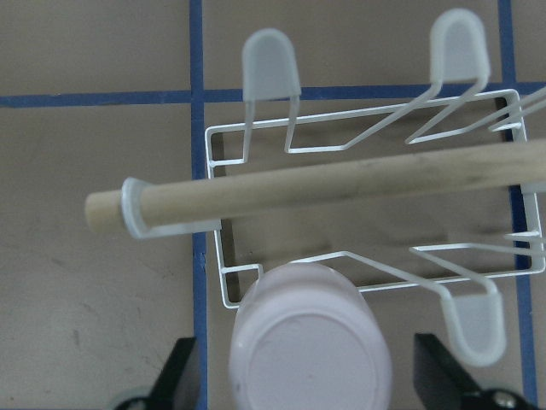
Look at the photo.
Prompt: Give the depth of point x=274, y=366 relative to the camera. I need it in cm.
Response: Close to 13.5 centimeters.

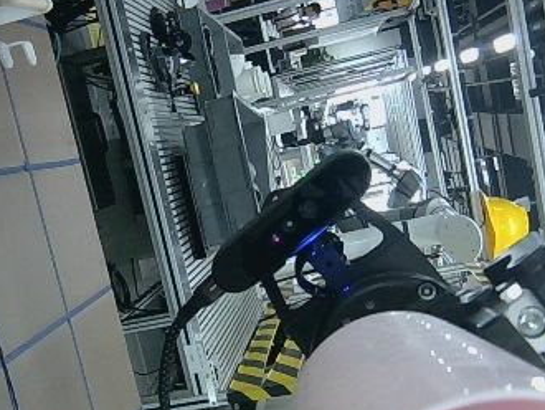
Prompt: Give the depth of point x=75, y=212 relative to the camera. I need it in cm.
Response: Close to 131.0 centimeters.

